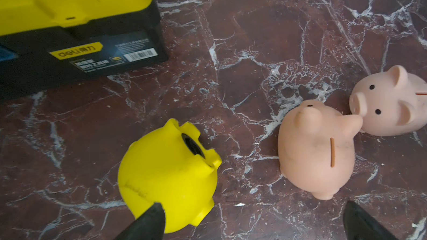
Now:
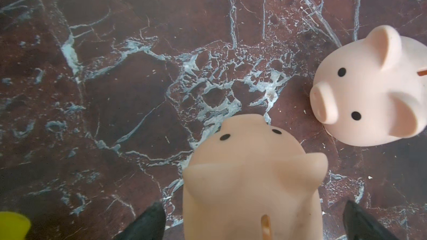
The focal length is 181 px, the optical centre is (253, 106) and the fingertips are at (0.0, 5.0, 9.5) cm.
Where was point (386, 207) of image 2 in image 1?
[392, 187]
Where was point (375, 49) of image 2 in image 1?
[392, 77]
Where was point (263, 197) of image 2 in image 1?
[331, 130]
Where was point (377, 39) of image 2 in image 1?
[393, 71]
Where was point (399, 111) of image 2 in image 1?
[402, 110]
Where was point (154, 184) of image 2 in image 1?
[250, 134]
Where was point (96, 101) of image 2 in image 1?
[224, 82]
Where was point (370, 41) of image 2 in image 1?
[389, 72]
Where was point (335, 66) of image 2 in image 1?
[367, 84]
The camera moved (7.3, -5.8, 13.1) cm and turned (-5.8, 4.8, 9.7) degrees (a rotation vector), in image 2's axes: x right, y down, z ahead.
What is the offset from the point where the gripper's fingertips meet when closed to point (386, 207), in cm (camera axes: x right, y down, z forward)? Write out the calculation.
In image 1: (392, 187)
Lens distortion: small
Corrected for the turn = (392, 187) rotated by (5.8, -4.8, -9.7) degrees = (374, 141)
Parallax in y = 141 − 207 = -66 px
Pixels from centre = 141 − 106 = 35 px
Depth = (focal length × move down − pixels from centre × move ahead) / parallax = (181 × (-5.8) − 35 × 13.1) / (-66) = (-1049.8 − 458.5) / (-66) = -1508.3 / (-66) = 22.9 cm
Right of the camera ≈ 16.9 cm
Down from the camera ≈ 12.0 cm
Offset = (right, down, depth) − fingertips = (16.9, 12.0, 22.9) − (0.0, 5.0, 9.5) = (16.9, 7.0, 13.4) cm
If I closed now, would that point be between the fingertips? no
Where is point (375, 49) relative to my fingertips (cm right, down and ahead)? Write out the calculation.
In image 1: (392, 77)
Lens distortion: small
Corrected for the turn = (392, 77) rotated by (5.8, -4.8, -9.7) degrees = (365, 39)
Parallax in x = 365 − 375 = -10 px
Pixels from centre = 365 − 253 = 112 px
Depth = (focal length × move right − pixels from centre × move ahead) / parallax = (181 × 7.3 − 112 × 13.1) / (-10) = (1321.3 − 1467.2) / (-10) = -145.9 / (-10) = 14.6 cm
Right of the camera ≈ 9.8 cm
Down from the camera ≈ -4.3 cm
Offset = (right, down, depth) − fingertips = (9.8, -4.3, 14.6) − (0.0, 5.0, 9.5) = (9.8, -9.3, 5.1) cm
If I closed now, would that point be between the fingertips? no
